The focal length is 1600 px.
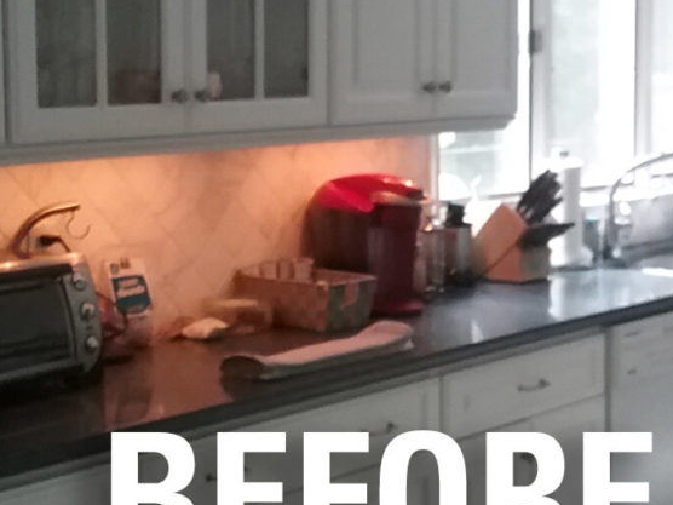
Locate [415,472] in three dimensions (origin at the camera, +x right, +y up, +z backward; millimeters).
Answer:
(169, -471, -3408)

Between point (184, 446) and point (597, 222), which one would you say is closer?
point (184, 446)

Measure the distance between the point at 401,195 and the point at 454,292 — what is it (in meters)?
0.39

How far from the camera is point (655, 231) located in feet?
17.4

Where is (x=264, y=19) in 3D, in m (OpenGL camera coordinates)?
(-0.16, 0.50, -3.47)

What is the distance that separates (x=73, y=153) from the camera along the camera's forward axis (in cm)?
307

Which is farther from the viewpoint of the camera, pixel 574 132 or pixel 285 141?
pixel 574 132

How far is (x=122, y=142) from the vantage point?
3.16 meters

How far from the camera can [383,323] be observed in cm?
349

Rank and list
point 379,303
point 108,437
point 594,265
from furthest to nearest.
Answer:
point 594,265 → point 379,303 → point 108,437

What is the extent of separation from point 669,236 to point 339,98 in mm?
2049

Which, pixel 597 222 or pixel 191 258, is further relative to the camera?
pixel 597 222

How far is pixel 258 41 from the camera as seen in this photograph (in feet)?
11.3

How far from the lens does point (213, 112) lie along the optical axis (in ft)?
11.0

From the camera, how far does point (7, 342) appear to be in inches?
115

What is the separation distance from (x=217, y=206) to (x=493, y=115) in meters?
0.81

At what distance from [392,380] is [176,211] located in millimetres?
708

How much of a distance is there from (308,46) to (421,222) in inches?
26.6

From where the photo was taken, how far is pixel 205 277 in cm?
378

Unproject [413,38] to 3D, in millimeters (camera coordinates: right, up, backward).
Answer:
(186, 517, -3866)

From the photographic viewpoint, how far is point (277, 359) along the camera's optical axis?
3.11m

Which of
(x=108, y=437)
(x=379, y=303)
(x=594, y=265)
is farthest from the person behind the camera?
(x=594, y=265)

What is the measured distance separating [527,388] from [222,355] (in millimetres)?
744
